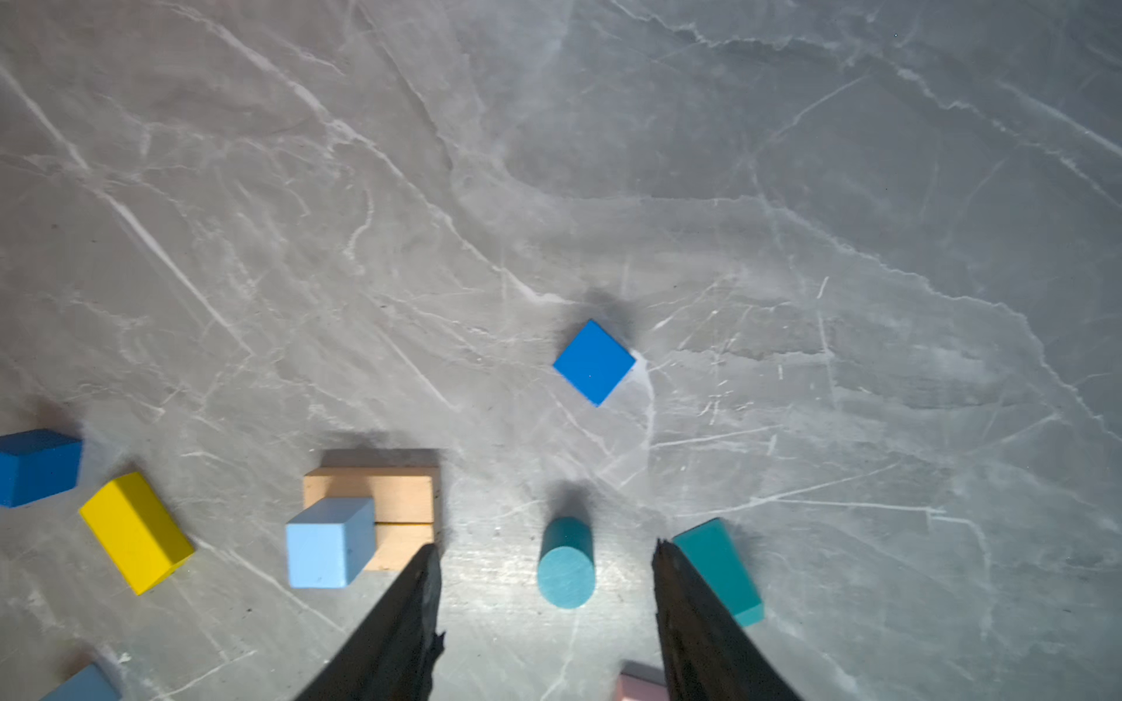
Q: Depth reading at the dark blue cube? Reply in plain English.
A: Approximately 192 mm.
Q: Measure the width of the dark blue cube from the image. Reply in plain English.
A: It measures about 29 mm.
